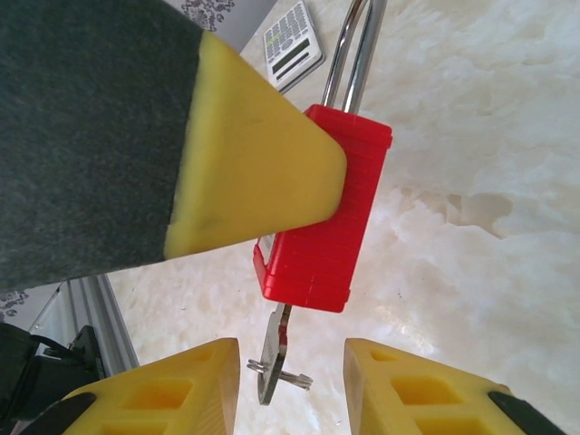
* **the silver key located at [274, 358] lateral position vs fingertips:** left: 0.5cm
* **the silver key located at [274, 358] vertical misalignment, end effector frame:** down: 0.4cm
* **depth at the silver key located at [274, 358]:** 9.7cm
